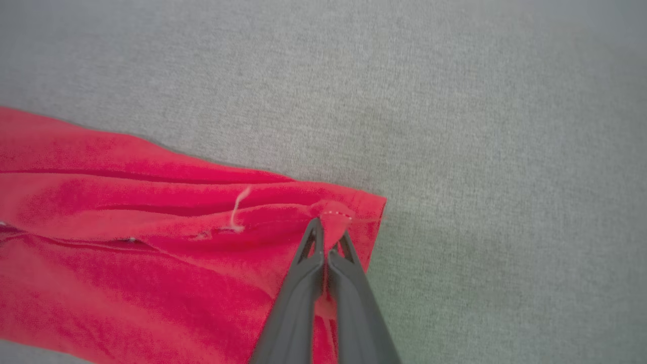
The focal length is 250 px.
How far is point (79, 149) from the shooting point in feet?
0.517

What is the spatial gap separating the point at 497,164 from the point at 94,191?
0.268 metres

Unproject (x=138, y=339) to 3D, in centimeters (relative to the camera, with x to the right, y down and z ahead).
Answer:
(-10.2, 8.8, 13.4)

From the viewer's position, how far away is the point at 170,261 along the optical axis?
0.145m

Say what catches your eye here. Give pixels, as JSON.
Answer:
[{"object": "loose thread", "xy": [237, 201]}]

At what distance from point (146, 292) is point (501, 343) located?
8.40 inches

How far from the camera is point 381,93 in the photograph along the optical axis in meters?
0.187

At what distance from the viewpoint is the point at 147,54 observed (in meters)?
0.194

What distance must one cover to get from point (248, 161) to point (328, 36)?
0.405 ft

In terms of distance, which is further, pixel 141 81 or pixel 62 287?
pixel 141 81

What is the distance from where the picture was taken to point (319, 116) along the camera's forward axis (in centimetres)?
17.9

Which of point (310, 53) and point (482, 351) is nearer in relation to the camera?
point (482, 351)

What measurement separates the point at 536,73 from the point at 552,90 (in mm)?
20

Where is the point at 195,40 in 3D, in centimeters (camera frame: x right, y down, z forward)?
(-10.3, -11.4, 19.9)

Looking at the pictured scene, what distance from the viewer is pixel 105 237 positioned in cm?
14.2

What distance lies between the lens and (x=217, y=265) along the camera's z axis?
0.457 feet

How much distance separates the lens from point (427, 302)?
150mm
